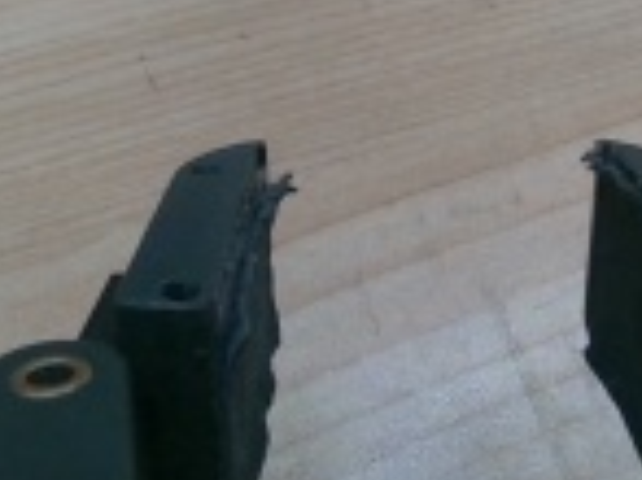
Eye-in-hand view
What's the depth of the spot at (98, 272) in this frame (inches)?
6.1 in
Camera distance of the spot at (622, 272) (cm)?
9.7 cm
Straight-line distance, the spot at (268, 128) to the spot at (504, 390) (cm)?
6.0 cm
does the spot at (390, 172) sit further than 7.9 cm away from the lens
yes
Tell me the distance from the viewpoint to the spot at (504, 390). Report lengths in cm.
14.5 cm
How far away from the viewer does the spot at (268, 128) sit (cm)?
16.6 cm
